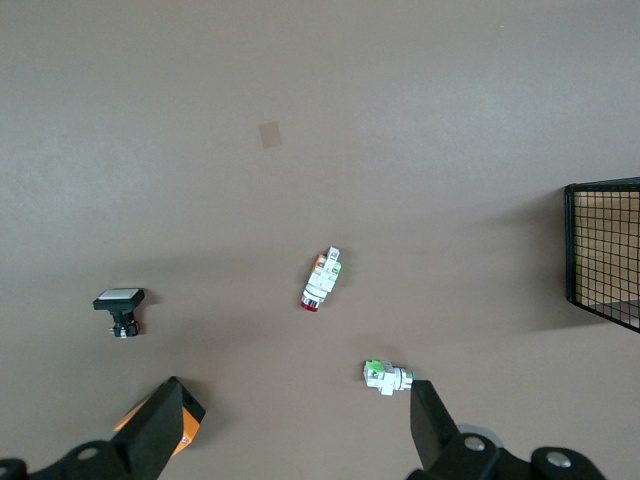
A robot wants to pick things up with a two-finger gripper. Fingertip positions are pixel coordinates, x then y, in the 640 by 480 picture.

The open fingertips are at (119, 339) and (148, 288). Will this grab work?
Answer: Yes

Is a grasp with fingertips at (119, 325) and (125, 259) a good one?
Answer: No

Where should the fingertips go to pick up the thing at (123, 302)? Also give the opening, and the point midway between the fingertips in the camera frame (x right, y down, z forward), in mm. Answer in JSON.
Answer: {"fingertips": [[93, 311], [155, 307]], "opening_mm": 80, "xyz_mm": [-255, 84, 495]}

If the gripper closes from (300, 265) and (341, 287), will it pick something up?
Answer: Yes

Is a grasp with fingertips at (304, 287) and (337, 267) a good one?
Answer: No

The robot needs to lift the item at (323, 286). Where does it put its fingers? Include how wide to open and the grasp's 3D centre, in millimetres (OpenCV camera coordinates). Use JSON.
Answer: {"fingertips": [[303, 269], [338, 285]], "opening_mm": 49, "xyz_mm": [-3, 42, 493]}

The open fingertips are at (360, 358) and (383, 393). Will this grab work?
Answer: Yes

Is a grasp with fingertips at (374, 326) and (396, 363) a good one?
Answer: No

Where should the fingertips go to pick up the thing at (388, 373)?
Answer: [[380, 398], [391, 348]]

